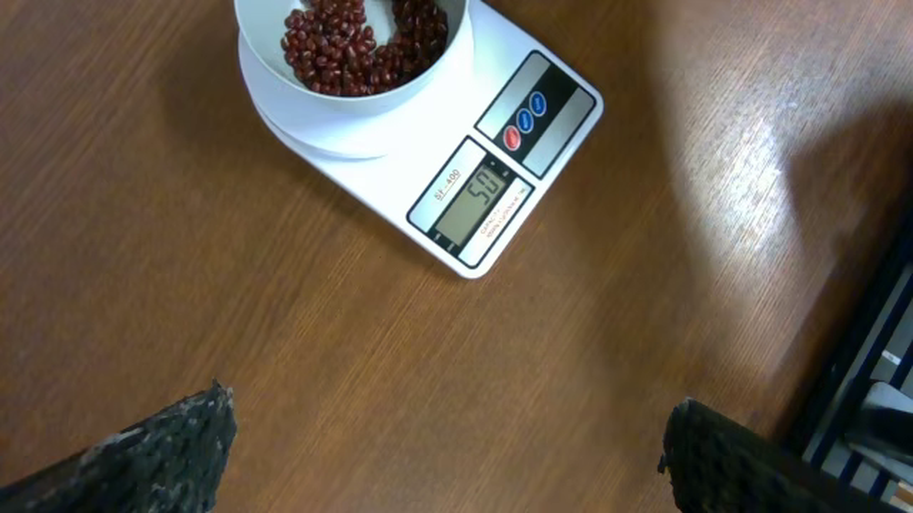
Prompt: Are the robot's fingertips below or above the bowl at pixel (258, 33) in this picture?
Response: Below

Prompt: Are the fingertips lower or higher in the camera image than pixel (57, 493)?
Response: Higher

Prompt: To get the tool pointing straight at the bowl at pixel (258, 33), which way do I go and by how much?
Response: Left by 10.6 cm; up by 7.2 cm

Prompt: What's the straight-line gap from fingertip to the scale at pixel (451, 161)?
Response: 22.0 cm

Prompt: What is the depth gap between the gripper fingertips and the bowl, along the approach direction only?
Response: 20.2 cm

